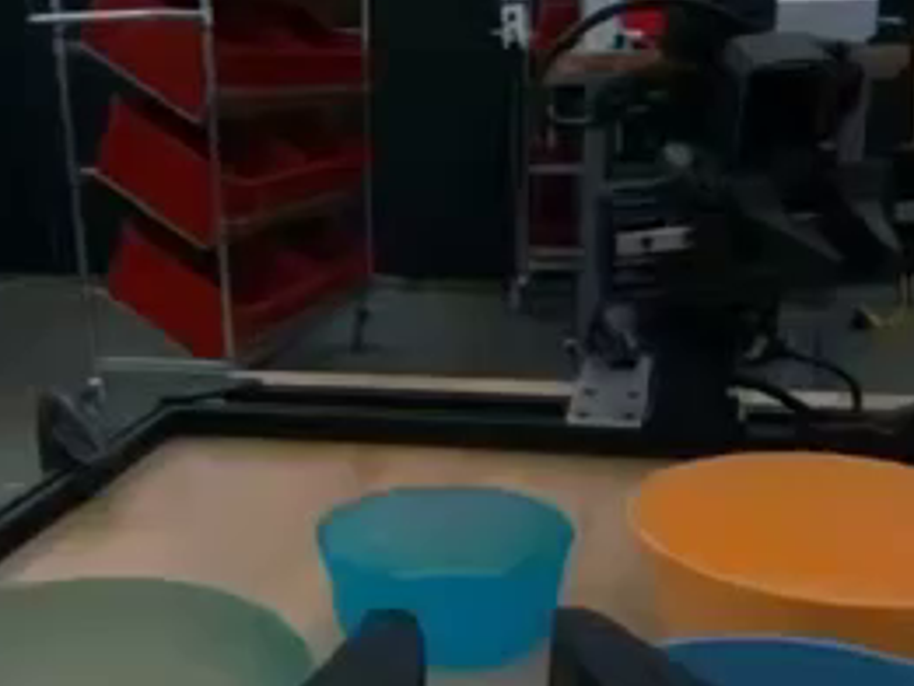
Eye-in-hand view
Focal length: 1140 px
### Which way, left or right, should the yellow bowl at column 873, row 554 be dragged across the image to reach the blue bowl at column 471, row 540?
Left.

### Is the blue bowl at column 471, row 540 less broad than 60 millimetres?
No.

